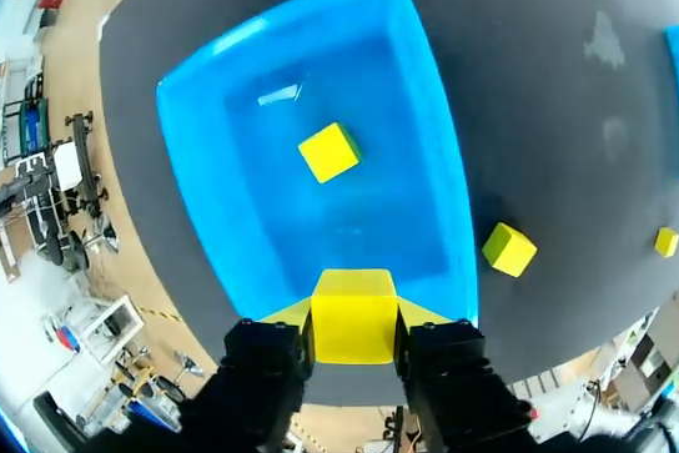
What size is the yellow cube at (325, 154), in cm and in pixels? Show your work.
True size ≈ 3.3 cm
Opposite edges: (308, 165), (351, 139)
Size in the image = √((351 - 308)² + (165 - 139)²) = 50 px
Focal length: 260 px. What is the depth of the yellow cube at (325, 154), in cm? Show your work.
Depth = focal length · true size / size in the image = 260 · 3.3 / 50 = 17.2 cm
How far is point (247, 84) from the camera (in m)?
0.187
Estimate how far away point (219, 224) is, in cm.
17.4
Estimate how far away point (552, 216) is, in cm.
18.9
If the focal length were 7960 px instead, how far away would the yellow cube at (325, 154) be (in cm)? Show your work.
Depth = focal length · true size / size in the image = 7960 · 3.3 / 50 = 525.4 cm
